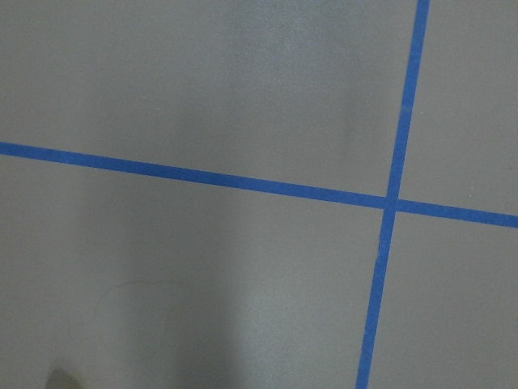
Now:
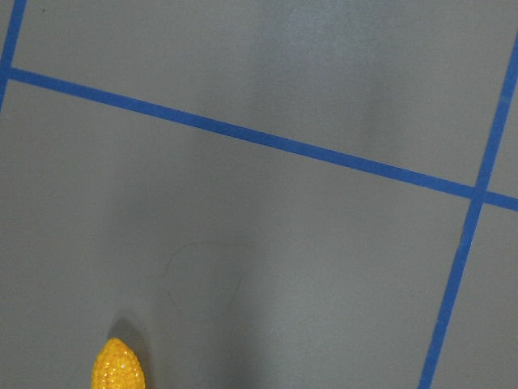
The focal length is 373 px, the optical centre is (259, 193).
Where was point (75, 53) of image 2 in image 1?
out of view
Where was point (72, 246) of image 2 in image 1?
out of view
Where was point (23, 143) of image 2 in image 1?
out of view
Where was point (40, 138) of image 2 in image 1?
out of view
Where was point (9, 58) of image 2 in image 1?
out of view
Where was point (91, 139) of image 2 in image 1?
out of view
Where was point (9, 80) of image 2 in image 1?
out of view
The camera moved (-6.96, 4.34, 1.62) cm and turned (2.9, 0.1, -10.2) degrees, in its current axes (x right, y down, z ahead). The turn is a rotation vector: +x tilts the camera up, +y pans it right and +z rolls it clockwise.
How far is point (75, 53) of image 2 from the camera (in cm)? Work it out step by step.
Match in image 1: out of view, so can't triangulate
Depth: about 30.2 cm
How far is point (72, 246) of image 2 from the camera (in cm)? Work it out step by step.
Match in image 1: out of view, so can't triangulate
Depth: about 30.0 cm
